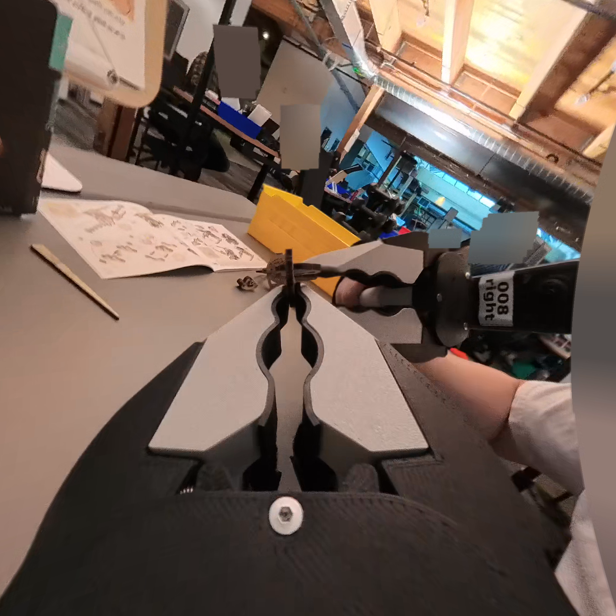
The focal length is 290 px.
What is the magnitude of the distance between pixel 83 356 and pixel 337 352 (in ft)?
0.63

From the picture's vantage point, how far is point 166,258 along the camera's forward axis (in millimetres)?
336

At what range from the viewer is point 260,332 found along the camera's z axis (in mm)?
99

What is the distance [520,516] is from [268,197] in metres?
0.59

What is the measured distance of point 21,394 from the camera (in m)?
0.15

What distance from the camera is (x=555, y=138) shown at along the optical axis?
480.9 cm

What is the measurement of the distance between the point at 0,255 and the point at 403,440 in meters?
0.31

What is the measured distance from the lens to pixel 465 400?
1.244 ft

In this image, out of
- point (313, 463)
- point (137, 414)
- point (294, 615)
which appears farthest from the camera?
point (313, 463)

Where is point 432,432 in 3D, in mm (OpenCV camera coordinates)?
(29, 29, 69)

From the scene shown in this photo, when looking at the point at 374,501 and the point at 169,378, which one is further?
the point at 169,378

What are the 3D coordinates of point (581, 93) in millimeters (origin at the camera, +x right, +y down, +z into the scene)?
(3557, -2796, 4063)

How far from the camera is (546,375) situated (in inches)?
155.91

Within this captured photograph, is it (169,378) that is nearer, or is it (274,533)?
(274,533)

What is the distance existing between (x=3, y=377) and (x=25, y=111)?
211 millimetres

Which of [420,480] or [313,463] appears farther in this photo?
[313,463]

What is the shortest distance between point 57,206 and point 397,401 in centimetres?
39.9

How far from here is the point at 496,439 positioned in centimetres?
38.6

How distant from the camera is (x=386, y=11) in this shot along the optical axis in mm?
4559

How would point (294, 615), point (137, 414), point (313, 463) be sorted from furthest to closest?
1. point (313, 463)
2. point (137, 414)
3. point (294, 615)

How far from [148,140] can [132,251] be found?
248.9 cm

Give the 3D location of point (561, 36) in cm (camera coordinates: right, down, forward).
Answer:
(252.8, -271.5, 311.4)

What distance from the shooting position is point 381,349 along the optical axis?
0.09 metres
